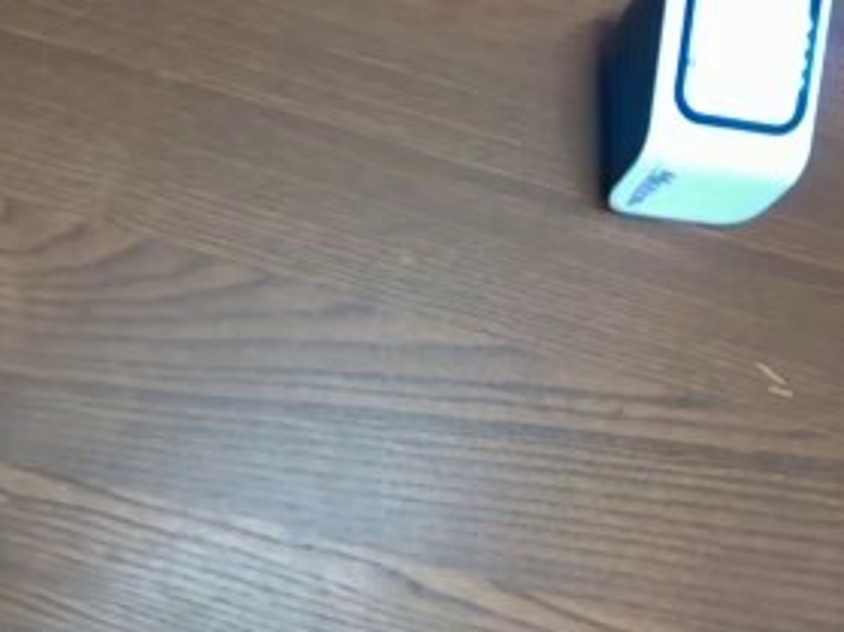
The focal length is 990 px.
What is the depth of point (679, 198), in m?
0.511
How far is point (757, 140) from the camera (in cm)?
48.2
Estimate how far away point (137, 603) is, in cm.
43.8
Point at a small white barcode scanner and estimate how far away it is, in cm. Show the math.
Location: (712, 68)
Endpoints: (603, 63), (818, 93)
Size in pixels = √((818 − 603)² + (93 − 63)²) = 217 px
Physical size ≈ 10.9 cm
Distance from the camera = focal length × physical size ÷ size in pixels = 990 × 10.9 ÷ 217 = 49.7 cm
